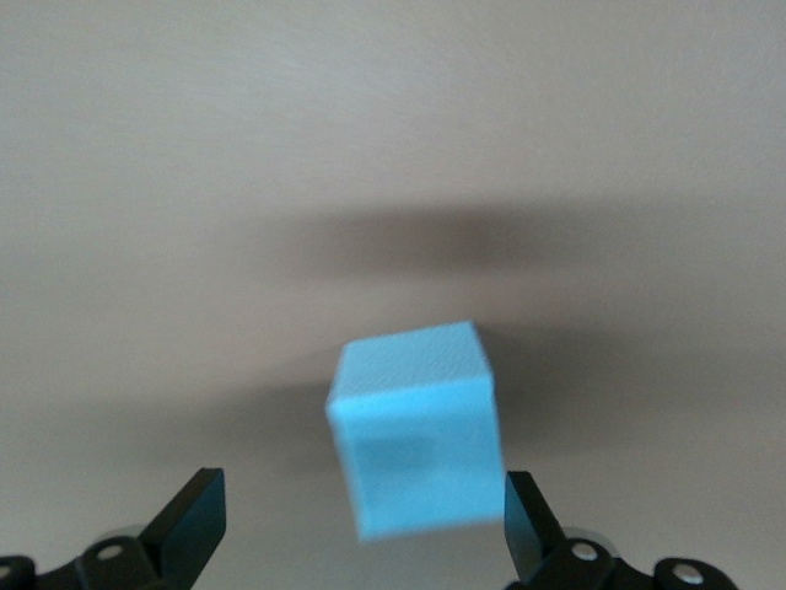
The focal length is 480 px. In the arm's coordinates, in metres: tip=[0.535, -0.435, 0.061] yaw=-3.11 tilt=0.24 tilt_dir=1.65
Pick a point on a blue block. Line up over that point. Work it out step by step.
Blue block: pixel (418, 430)
Going straight down, the gripper lands at: (367, 469)
Error right in the picture ≈ 0.018 m
Error up in the picture ≈ 0.015 m
Picture right, in the arm's axes = (cos(yaw), sin(yaw)) = (cos(-3.11), sin(-3.11)) = (-1.000, -0.032)
Picture up, in the arm's axes = (-sin(yaw), cos(yaw)) = (0.032, -1.000)
Move = error right * picture right + error up * picture up = 0.018 * (-1.000, -0.032) + 0.015 * (0.032, -1.000) = (-0.018, -0.016) m
Goal = tip + move = (0.535, -0.435) + (-0.018, -0.016) = (0.517, -0.451) m
Length of the move = sqrt((-0.018)^2 + (-0.016)^2) = 0.024 m
Lined up before moving (within 0.02 m)? 0.024 >= 0.02, so no
